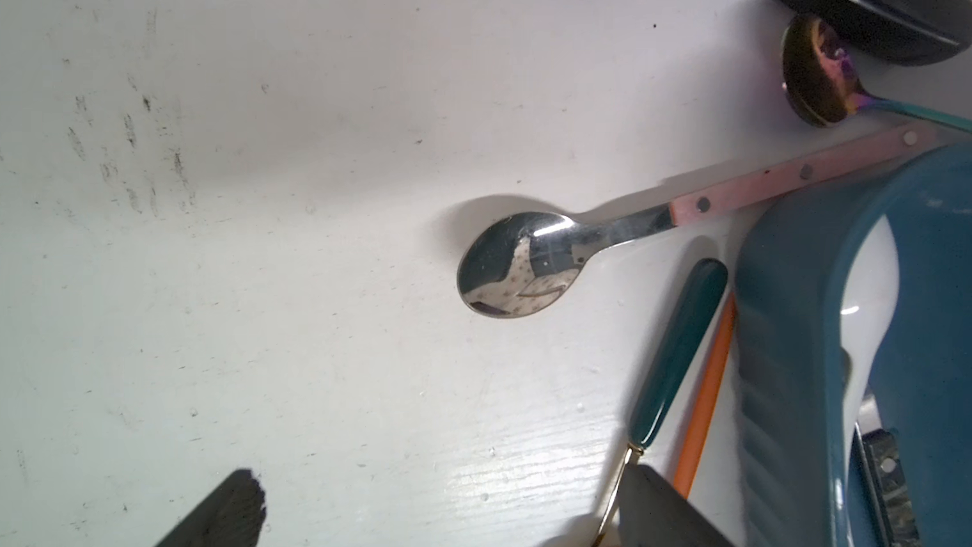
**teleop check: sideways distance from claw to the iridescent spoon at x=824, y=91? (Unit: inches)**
right by 6

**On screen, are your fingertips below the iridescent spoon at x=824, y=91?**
yep

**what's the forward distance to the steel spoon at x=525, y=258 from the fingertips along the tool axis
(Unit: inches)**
3

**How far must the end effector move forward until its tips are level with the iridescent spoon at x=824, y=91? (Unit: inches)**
5

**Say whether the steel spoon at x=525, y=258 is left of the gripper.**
nope

